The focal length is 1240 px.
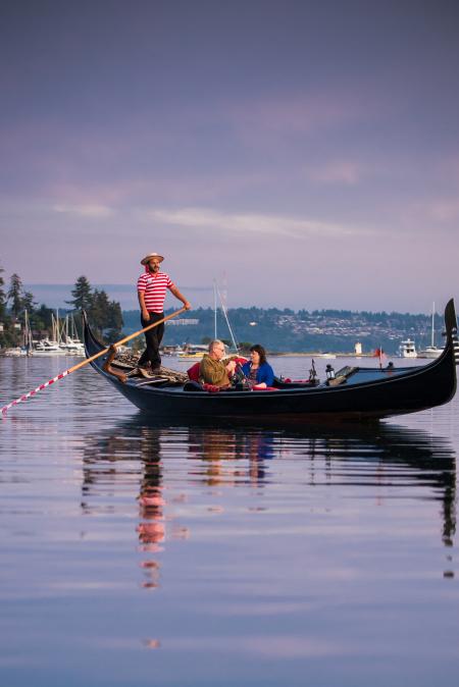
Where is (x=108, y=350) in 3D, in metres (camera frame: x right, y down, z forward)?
(-2.32, 0.13, 23.70)

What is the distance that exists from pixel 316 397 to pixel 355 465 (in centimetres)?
560

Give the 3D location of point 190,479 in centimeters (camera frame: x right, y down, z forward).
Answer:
(-39, 136, 1237)

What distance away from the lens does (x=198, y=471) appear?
13.2m

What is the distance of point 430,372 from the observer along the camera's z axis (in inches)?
747

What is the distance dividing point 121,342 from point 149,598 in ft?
57.9

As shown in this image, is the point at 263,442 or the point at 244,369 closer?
the point at 263,442

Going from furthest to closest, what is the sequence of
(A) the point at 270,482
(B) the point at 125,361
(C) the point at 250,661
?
1. (B) the point at 125,361
2. (A) the point at 270,482
3. (C) the point at 250,661

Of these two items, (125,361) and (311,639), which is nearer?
(311,639)

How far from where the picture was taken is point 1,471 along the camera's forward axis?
527 inches

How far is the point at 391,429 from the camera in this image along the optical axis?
21.1 meters

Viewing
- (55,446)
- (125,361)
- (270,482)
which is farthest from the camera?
(125,361)

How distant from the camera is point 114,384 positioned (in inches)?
974

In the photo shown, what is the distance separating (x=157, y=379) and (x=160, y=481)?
11268 millimetres

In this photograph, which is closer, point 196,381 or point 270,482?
point 270,482

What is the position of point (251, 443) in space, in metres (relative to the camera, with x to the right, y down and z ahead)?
(0.31, 1.40, 17.22)

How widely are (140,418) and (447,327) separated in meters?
8.04

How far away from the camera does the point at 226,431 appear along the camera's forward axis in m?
19.5

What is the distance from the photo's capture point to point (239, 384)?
69.3ft

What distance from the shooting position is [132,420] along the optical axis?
23.3 m

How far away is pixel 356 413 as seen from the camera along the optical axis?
798 inches

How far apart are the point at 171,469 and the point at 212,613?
7.11 m

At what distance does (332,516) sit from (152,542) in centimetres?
198
